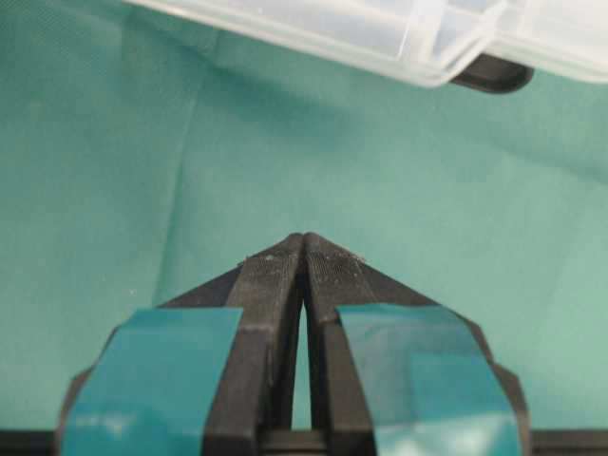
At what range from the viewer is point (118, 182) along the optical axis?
0.314 m

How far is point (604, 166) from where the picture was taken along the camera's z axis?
0.299m

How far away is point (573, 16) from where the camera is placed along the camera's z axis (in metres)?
0.136

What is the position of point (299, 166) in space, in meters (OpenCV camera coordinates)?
(0.003, -0.029, 0.306)

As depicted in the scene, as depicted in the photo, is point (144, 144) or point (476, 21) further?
point (144, 144)

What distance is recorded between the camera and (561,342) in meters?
0.321

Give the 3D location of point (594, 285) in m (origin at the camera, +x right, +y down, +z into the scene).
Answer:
(0.156, 0.032, 0.313)

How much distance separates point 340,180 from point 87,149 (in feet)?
0.429

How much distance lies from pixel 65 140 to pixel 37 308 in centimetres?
9.5

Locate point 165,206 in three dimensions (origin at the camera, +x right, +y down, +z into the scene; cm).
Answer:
(-6.7, -0.9, 31.5)

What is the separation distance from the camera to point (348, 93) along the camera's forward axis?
0.298 meters

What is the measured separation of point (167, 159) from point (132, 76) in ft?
0.145

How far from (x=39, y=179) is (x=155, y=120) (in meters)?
0.070

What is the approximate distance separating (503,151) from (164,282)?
18.8 cm

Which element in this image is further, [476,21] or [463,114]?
[463,114]

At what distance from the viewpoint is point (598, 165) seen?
299 millimetres

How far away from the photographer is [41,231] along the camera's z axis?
32.1 cm

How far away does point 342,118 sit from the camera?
0.301 meters

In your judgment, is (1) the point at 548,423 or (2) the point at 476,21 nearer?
(2) the point at 476,21

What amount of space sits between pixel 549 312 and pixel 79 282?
0.824 feet

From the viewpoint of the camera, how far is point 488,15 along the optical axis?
136mm
